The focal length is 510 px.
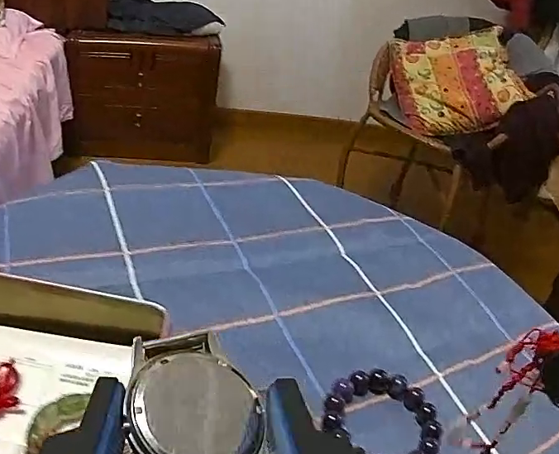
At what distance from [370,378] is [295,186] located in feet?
0.811

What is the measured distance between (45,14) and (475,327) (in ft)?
5.643

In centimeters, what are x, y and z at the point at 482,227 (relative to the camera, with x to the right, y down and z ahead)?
(71.9, -0.9, 170.0)

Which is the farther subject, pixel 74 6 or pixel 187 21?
pixel 187 21

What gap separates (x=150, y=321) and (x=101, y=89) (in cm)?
153.2

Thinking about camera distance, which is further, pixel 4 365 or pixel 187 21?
pixel 187 21

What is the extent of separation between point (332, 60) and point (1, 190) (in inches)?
66.00

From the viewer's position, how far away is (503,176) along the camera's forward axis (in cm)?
133.4

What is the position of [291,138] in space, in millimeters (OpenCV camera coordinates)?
(58, -390, 2238)

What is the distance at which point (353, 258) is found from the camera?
0.437 metres

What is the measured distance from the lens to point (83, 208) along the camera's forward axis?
41.1cm

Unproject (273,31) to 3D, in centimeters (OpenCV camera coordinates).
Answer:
(-0.5, -83.1, 206.9)

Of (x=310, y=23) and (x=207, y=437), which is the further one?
(x=310, y=23)

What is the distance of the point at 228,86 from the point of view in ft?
7.076

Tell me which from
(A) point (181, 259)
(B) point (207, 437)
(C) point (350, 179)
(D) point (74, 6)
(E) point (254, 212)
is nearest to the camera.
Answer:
(B) point (207, 437)

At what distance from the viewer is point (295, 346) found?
1.121ft

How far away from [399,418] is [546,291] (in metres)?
1.591

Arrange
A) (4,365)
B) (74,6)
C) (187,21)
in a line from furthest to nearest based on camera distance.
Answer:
(187,21)
(74,6)
(4,365)

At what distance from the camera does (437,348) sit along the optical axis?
1.200ft

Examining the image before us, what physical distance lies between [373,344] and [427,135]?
1.192 meters

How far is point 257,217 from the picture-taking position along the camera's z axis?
462mm

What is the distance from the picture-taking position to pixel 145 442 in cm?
10.0

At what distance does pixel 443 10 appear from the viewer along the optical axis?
2176mm
